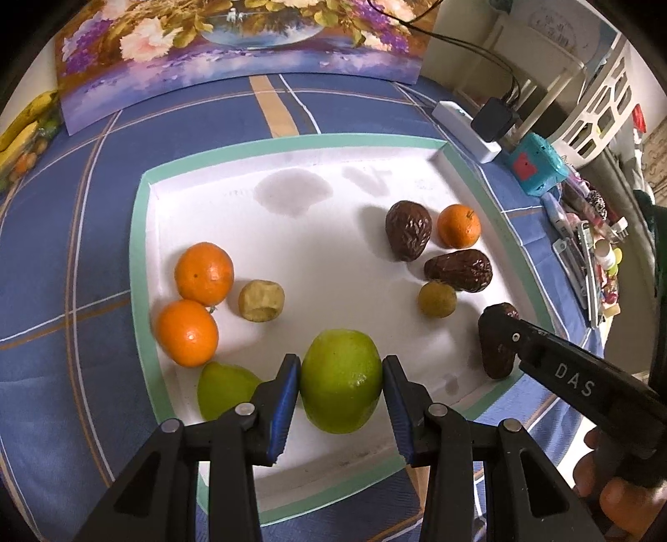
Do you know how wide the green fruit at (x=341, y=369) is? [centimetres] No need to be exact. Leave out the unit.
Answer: 4
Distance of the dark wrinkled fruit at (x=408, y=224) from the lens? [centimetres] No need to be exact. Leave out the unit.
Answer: 17
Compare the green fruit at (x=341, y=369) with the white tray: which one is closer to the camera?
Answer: green fruit
